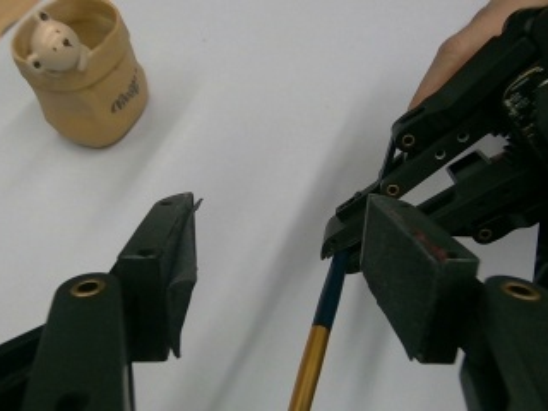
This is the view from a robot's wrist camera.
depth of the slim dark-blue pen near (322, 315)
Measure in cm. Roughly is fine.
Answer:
around 15 centimetres
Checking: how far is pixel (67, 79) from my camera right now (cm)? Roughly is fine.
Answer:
around 23 centimetres
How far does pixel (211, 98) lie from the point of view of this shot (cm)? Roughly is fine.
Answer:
around 32 centimetres
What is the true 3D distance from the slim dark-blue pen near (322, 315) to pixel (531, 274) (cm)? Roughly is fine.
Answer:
around 19 centimetres
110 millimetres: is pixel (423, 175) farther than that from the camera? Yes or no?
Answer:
yes
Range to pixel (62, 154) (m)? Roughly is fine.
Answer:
around 0.29 metres
